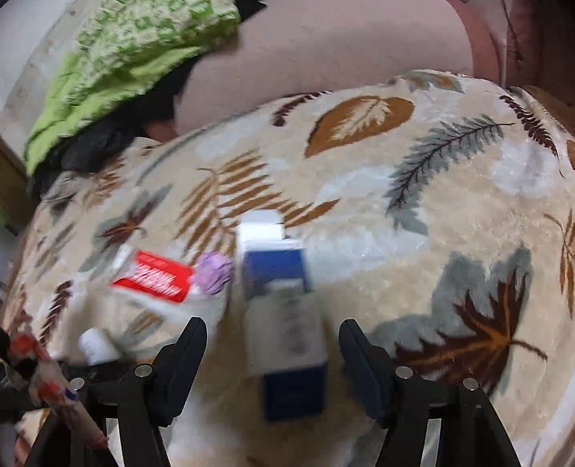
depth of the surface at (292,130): 11.0 in
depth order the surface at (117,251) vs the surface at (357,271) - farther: the surface at (117,251)
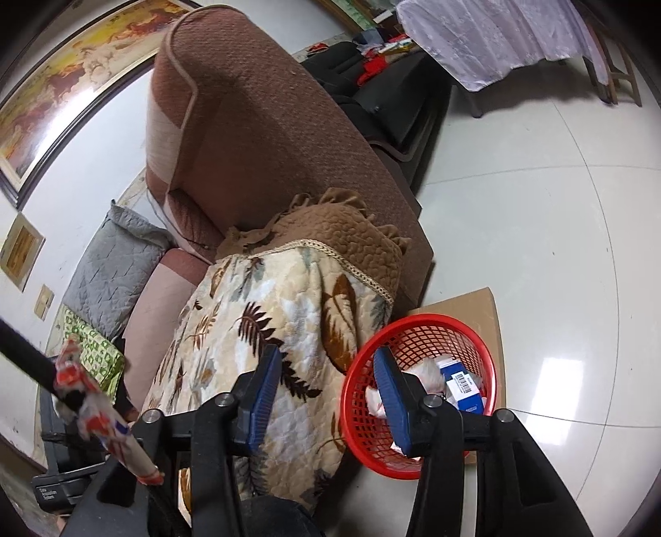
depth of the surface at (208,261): 38.0 in
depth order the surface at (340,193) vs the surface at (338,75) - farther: the surface at (338,75)
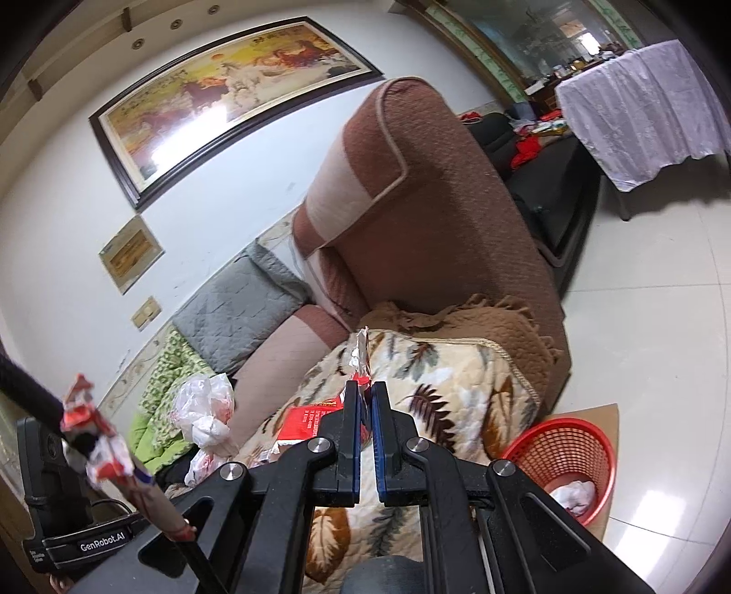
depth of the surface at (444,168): 18.3 in
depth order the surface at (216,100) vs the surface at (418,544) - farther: the surface at (216,100)
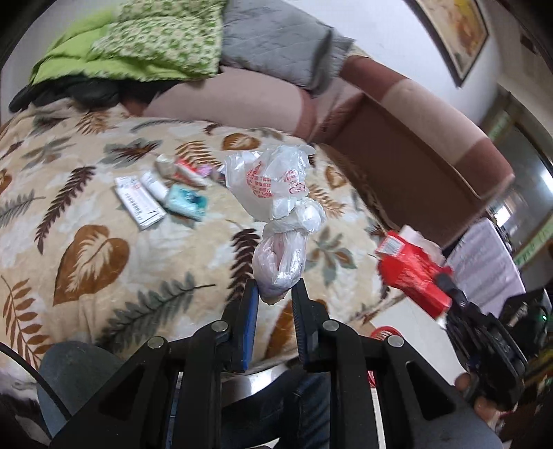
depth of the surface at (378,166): 30.8 in
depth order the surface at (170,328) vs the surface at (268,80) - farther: the surface at (268,80)
